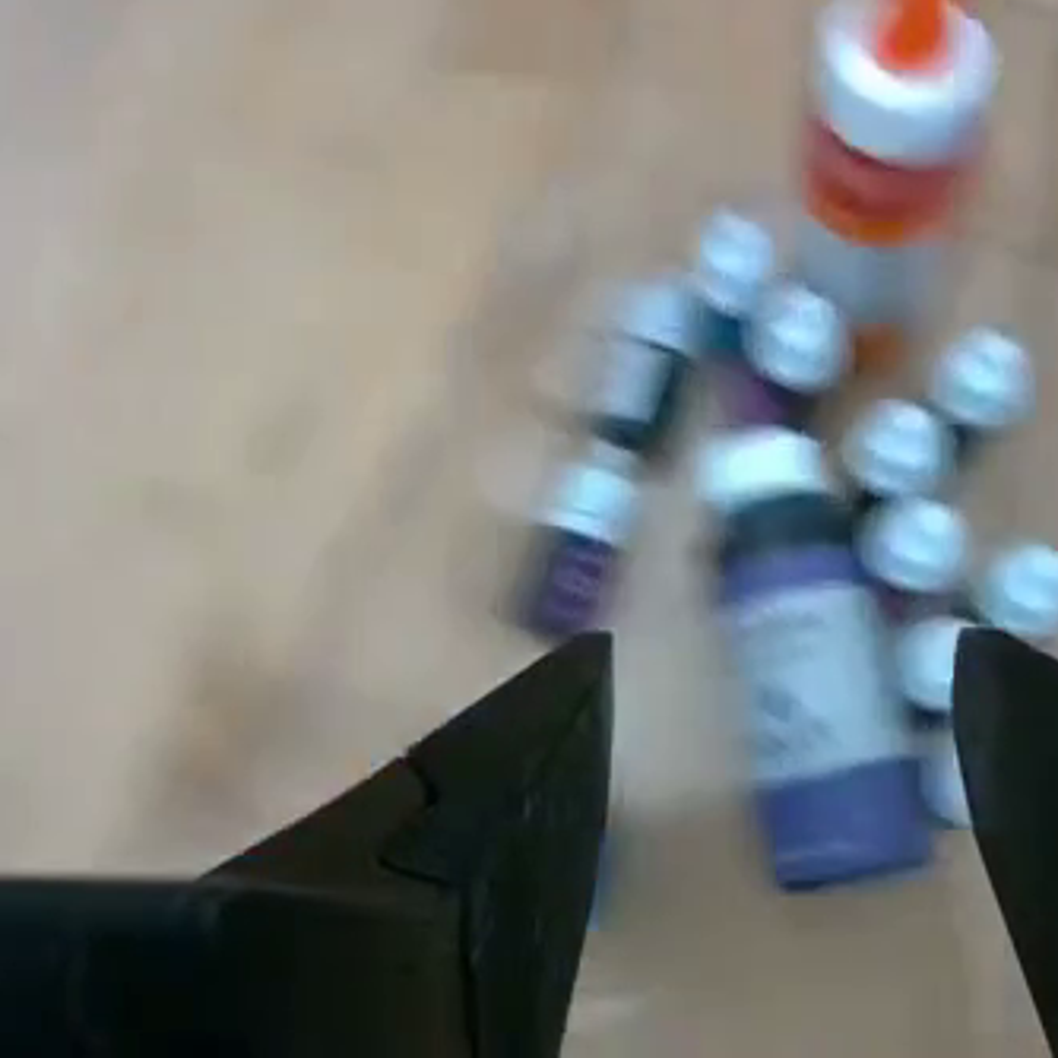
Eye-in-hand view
If the camera panned left, would the purple bottle at (x=793, y=343)'s distance from the centre of the view grow?
=> yes
With y measured upward from the image's bottom edge, which of the purple bottle at (x=793, y=343) or the purple-capped bottle at (x=799, y=619) comes first when sorting by y ascending?
=> the purple-capped bottle
